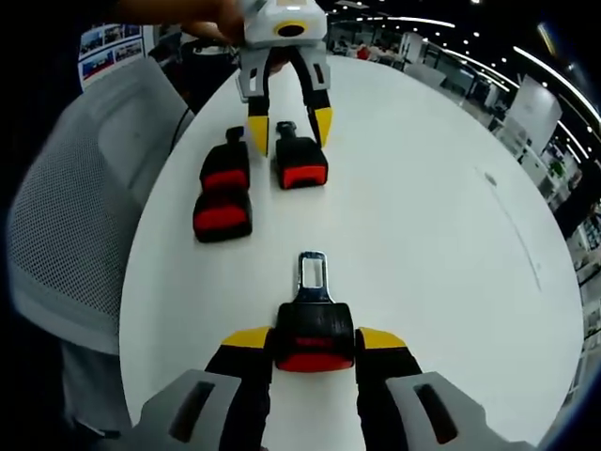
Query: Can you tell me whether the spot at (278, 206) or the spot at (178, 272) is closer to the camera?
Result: the spot at (178, 272)
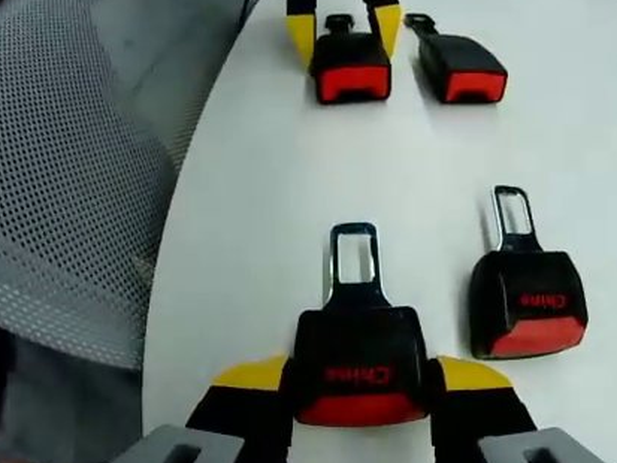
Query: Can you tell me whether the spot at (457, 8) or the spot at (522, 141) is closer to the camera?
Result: the spot at (522, 141)
